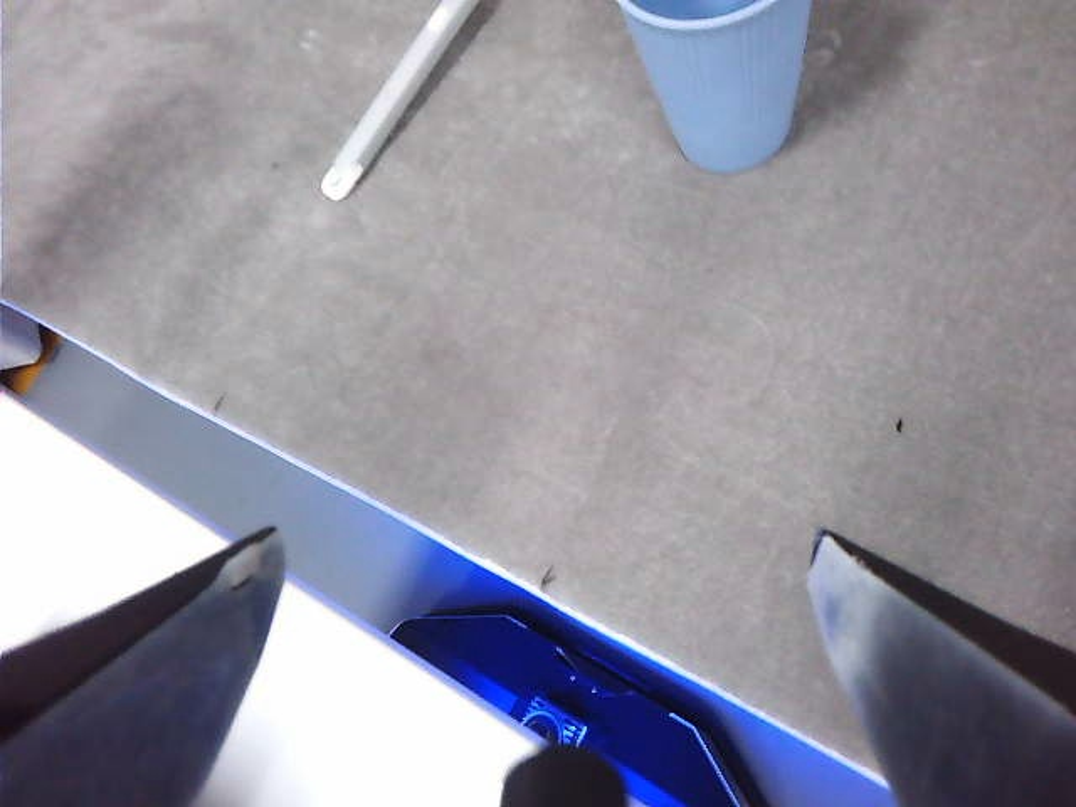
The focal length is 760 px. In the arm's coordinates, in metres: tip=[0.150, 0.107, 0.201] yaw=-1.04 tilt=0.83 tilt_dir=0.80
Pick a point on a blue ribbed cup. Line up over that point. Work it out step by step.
Blue ribbed cup: pixel (723, 59)
Spot straight below the gripper: (676, 658)
Offset right in the image ≈ 0.040 m
Offset up in the image ≈ 0.211 m
Image right, in the arm's axes = (cos(yaw), sin(yaw)) = (cos(-1.04), sin(-1.04)) = (0.506, -0.862)
Image up, in the arm's axes = (-sin(yaw), cos(yaw)) = (0.862, 0.506)
Move = offset right * image right + offset up * image up = 0.040 * (0.506, -0.862) + 0.211 * (0.862, 0.506) = (0.202, 0.072) m
Goal = tip + move = (0.150, 0.107) + (0.202, 0.072) = (0.352, 0.179) m
Length of the move = sqrt(0.202^2 + 0.072^2) = 0.214 m
Lined up already (within 0.02 m)? 0.214 >= 0.02, so no
